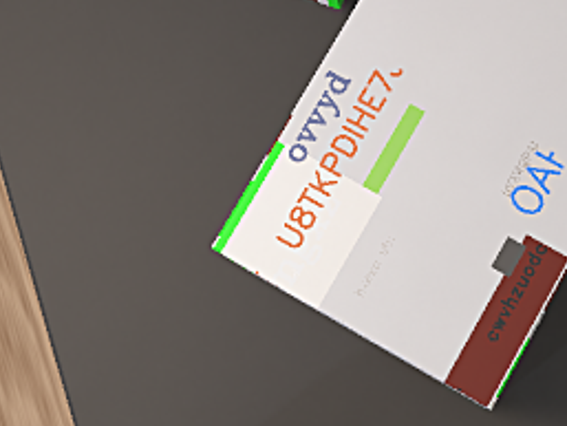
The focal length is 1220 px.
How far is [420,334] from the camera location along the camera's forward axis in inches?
15.16

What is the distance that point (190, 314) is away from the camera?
46.9 centimetres

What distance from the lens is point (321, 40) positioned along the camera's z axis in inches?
18.82

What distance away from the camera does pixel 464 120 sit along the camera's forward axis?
393 mm

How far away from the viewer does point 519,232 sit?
1.264 ft

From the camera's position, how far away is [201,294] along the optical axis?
1.540ft

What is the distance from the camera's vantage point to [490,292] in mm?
384
